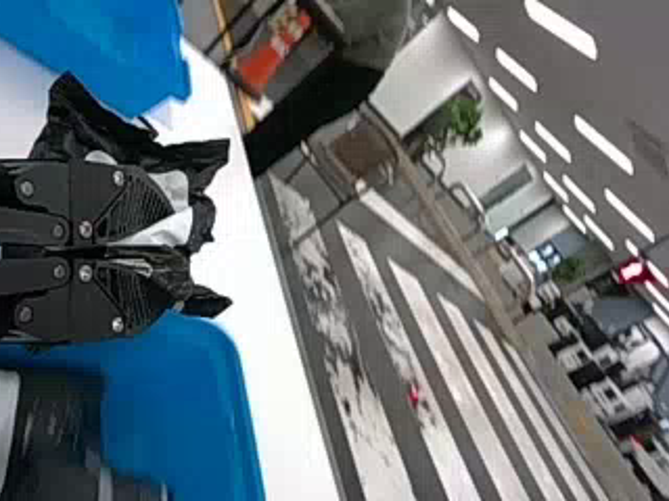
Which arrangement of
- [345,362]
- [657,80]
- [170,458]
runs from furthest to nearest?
[657,80], [345,362], [170,458]

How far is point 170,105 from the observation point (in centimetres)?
63.2

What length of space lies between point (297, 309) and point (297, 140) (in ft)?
2.748

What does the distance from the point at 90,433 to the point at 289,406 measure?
0.705 ft

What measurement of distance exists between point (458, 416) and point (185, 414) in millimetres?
3027

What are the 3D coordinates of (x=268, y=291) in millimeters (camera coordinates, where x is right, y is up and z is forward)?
(-79, -48, 535)

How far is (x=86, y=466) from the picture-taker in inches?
8.35

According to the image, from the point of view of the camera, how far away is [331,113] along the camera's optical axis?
2.177 m

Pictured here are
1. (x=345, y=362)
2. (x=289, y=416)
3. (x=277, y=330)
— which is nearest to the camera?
(x=289, y=416)

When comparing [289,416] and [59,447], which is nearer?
[59,447]

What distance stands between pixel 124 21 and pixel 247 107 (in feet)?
9.608

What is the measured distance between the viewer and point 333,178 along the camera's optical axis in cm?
258.1

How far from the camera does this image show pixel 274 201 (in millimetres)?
2785

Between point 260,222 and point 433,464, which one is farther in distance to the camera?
point 433,464

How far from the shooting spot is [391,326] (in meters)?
3.052

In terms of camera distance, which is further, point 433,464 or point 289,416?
point 433,464

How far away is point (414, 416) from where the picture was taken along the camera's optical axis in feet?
8.146

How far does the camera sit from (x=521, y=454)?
3504mm

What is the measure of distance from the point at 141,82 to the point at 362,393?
6.435 ft

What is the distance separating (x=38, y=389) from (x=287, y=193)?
285.0 centimetres

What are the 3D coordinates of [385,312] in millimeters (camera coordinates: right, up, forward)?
(345, -421, 3125)

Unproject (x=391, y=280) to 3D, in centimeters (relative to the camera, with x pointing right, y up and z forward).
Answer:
(45.7, -24.4, 368.4)

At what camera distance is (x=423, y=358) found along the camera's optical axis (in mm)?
3126
